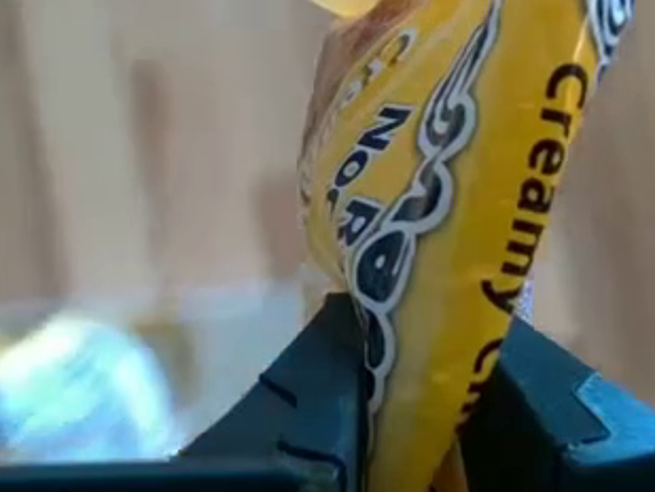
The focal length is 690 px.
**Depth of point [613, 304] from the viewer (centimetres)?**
About 30.8 centimetres.

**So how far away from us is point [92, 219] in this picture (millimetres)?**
About 315 millimetres.

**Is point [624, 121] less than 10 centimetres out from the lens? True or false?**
False.

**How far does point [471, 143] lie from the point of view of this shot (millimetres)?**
About 76 millimetres.

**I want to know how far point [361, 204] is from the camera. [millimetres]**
About 93 millimetres.

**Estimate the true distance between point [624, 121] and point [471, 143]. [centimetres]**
About 26.5 centimetres.

